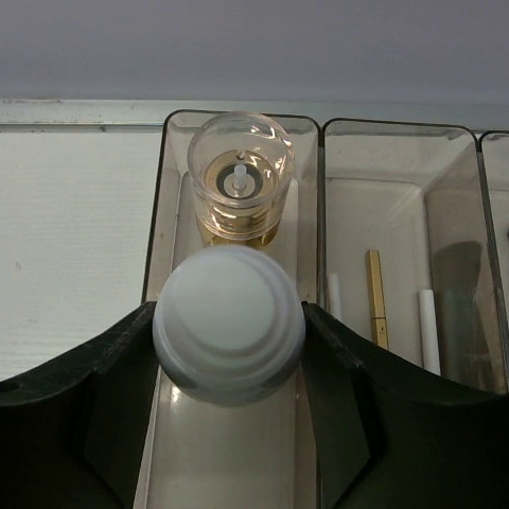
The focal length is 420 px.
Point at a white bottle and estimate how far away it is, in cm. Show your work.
Location: (228, 326)
Edge pixels: (229, 246), (229, 405)
Apparent size = 405 − 246 = 159 px
Real size ≈ 4.0 cm
Depth = focal length × real size ÷ apparent size = 420 × 4.0 ÷ 159 = 10.6 cm
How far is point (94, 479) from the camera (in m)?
0.082
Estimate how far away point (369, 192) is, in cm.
26.6
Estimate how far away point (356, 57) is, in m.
0.266
